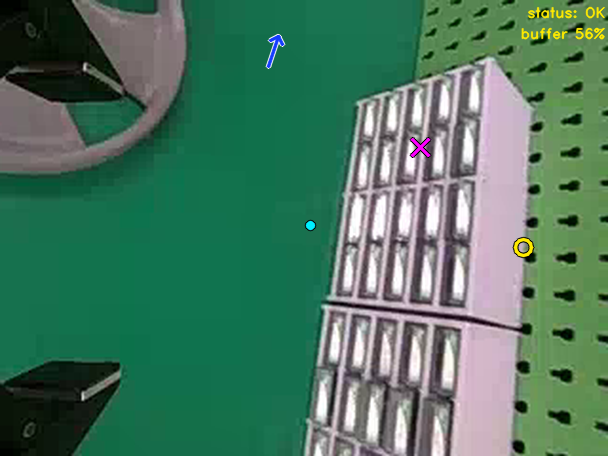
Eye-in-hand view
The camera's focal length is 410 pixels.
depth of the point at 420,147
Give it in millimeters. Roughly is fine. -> Its depth is about 562 millimeters.
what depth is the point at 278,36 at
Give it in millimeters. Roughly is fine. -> Its depth is about 587 millimeters.
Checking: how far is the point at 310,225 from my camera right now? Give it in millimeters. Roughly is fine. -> Close to 610 millimeters.
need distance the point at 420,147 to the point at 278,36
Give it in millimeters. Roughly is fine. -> Around 256 millimeters.
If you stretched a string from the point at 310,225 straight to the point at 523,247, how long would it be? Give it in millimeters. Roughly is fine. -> About 303 millimeters.
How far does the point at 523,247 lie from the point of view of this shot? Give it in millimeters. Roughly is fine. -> Around 568 millimeters.
